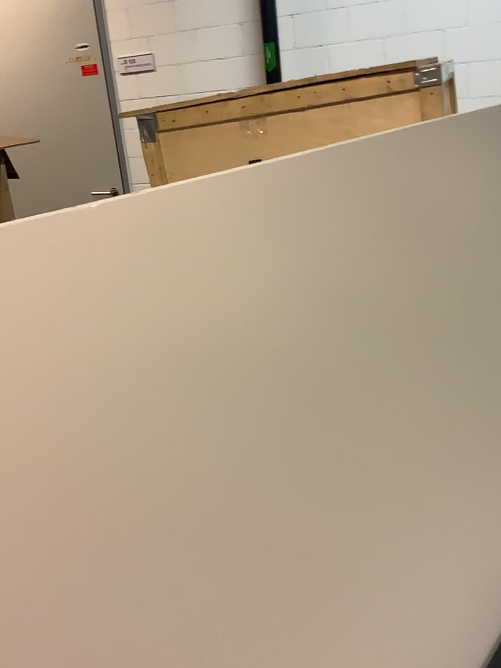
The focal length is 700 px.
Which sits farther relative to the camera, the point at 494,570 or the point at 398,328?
the point at 494,570

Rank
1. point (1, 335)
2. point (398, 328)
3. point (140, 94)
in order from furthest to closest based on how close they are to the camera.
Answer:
1. point (140, 94)
2. point (398, 328)
3. point (1, 335)

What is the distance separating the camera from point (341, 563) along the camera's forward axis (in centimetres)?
147

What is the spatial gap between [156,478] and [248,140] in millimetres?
1064

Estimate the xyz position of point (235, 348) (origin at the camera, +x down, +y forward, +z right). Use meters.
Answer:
(0.03, 1.23, -0.03)

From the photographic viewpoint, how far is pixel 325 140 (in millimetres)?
1784

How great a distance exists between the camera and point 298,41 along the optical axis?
3.24m

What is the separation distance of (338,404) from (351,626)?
1.52 feet

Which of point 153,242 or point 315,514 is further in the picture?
point 315,514

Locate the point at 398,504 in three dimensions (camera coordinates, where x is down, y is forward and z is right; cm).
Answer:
(39, 164, 34)

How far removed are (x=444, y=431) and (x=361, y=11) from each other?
2.15 m

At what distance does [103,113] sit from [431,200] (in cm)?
263

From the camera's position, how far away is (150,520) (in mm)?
1112

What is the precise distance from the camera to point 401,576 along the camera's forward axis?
164cm

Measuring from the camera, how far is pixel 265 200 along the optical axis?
125 centimetres

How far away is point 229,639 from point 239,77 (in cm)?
285

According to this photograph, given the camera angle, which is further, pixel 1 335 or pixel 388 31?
pixel 388 31

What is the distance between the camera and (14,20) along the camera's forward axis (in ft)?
12.5

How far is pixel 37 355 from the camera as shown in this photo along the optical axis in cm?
95

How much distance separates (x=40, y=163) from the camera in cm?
402

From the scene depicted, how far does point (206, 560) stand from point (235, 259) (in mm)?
514

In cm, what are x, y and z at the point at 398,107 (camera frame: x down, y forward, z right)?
(-56, 171, 37)

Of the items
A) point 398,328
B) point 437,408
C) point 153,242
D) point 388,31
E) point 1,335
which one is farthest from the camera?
point 388,31
